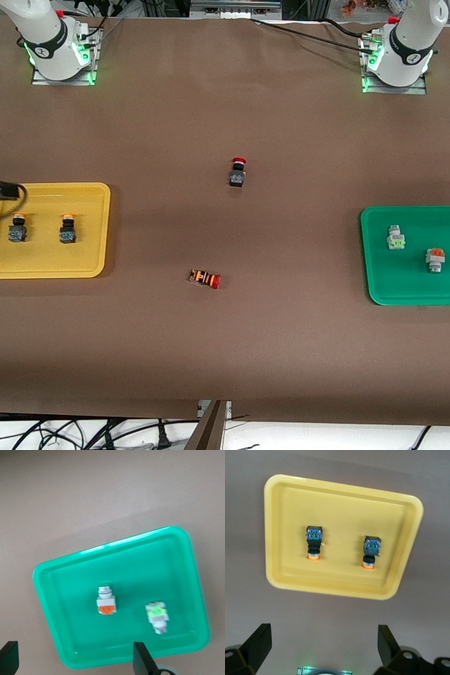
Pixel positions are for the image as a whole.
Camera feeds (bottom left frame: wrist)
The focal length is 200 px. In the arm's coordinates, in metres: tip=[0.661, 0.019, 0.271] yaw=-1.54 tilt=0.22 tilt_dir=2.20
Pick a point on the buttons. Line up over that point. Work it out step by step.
Buttons: pixel (105, 602)
Spot straight below the gripper: (107, 575)
Error right in the picture ~ -0.001 m
Error up in the picture ~ -0.052 m
Picture right, in the arm's axes = (cos(yaw), sin(yaw)) = (cos(-1.54), sin(-1.54)) = (0.031, -1.000)
Picture up, in the arm's axes = (-sin(yaw), cos(yaw)) = (1.000, 0.031)
Move = error right * picture right + error up * picture up = -0.001 * (0.031, -1.000) + (-0.052) * (1.000, 0.031) = (-0.052, -0.001) m
Target = tip + move = (0.661, 0.019) + (-0.052, -0.001) = (0.609, 0.018) m
Length of the move = sqrt((-0.052)**2 + (-0.001)**2) = 0.052 m
Lined up before moving (within 0.02 m)? 0.052 >= 0.02, so no
